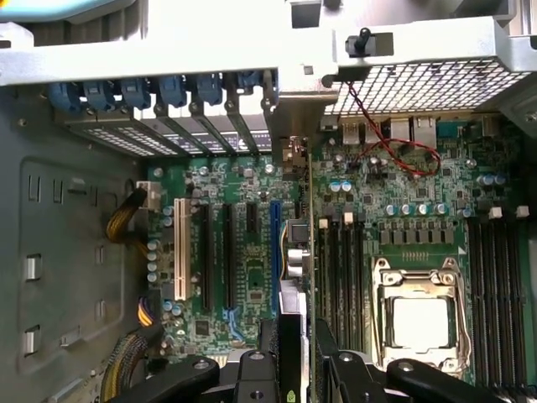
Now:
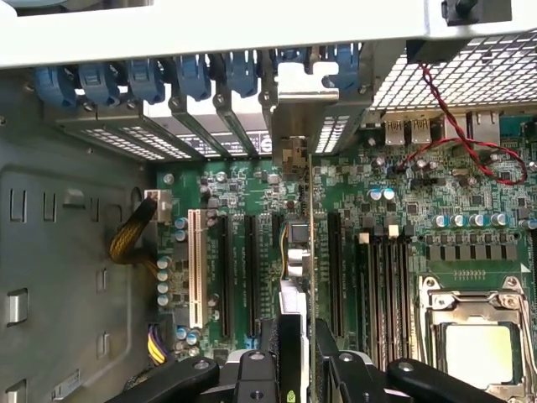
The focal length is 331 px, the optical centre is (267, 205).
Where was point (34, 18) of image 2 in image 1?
[49, 48]
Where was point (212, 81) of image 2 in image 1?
[188, 92]
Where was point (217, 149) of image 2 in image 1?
[200, 147]
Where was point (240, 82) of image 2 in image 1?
[209, 93]
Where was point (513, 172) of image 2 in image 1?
[453, 168]
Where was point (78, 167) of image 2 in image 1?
[80, 160]
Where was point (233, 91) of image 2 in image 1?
[204, 100]
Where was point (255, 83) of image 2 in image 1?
[220, 94]
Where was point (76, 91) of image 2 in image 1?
[81, 98]
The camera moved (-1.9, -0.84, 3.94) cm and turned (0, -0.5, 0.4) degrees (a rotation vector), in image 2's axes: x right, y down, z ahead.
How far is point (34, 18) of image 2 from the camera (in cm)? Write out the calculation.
Same point in image 1: (49, 48)
Lens distortion: small
Corrected for the turn = (49, 48) rotated by (0, 0.5, -0.4) degrees = (52, 50)
Parallax in y = 50 - 18 = 32 px
Pixels from centre = 50 - 205 = -155 px
Depth = (focal length * move down - pixels from centre * move ahead) / parallax = (331 * (-0.84) - (-155) * 3.94) / 32 = (-278.04 - (-610.7)) / 32 = 332.66 / 32 = 10.4 cm
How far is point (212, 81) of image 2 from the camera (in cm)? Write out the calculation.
Same point in image 1: (188, 92)
Lens distortion: small
Corrected for the turn = (188, 92) rotated by (0, 0.5, -0.4) degrees = (190, 93)
Parallax in x = 190 - 212 = -22 px
Pixels from centre = 190 - 267 = -77 px
Depth = (focal length * move right - pixels from centre * move ahead) / parallax = (331 * (-1.9) - (-77) * 3.94) / (-22) = (-628.9 - (-303.38)) / (-22) = -325.52 / (-22) = 14.8 cm
